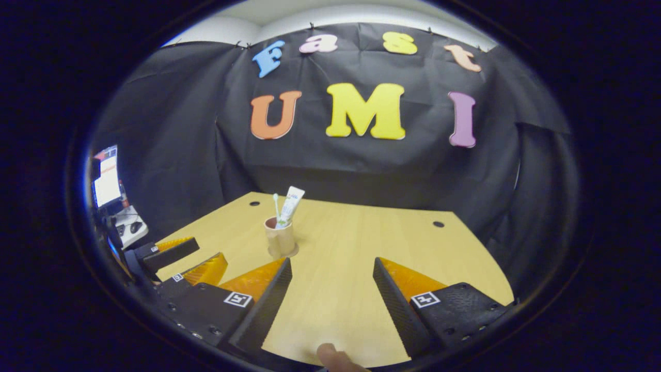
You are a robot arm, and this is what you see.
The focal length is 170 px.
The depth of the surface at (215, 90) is 0.61 m.
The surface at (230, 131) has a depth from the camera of 0.77 m.
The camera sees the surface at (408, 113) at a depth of 0.61 m.
